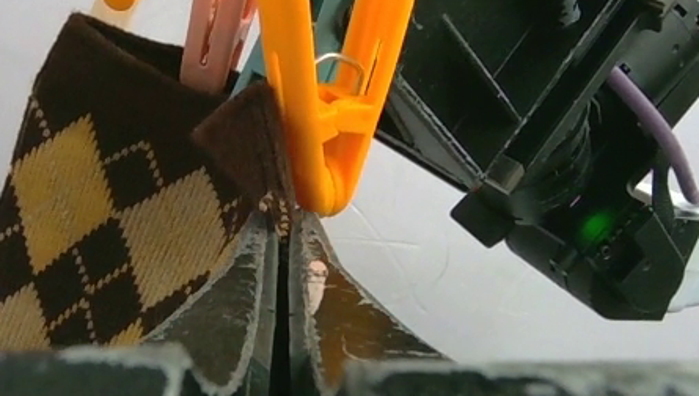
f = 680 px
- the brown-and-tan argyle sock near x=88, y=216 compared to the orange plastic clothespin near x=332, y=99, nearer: orange plastic clothespin
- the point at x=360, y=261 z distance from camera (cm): 79.3
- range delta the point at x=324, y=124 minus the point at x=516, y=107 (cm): -9.3
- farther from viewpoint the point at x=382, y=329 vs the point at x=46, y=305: point at x=46, y=305
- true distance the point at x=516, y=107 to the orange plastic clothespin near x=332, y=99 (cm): 10.3
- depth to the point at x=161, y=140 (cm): 19.7
